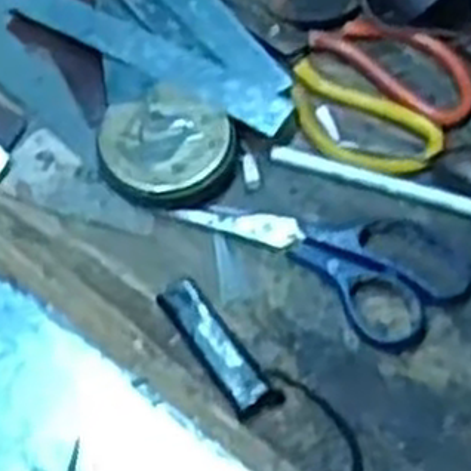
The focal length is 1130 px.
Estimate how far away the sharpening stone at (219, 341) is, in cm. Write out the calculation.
Edge pixels: (168, 286), (263, 409)
True size ≈ 8.2 cm
Size in pixels = √((263 - 168)² + (409 - 286)²) = 155 px
Distance = focal length · true size / size in pixels = 1130 · 8.2 / 155 = 59.8 cm
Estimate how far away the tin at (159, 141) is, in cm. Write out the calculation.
Edge pixels: (97, 148), (238, 148)
True size ≈ 8.0 cm
Size in pixels = 238 - 97 = 141 px
Distance = focal length · true size / size in pixels = 1130 · 8.0 / 141 = 64.1 cm
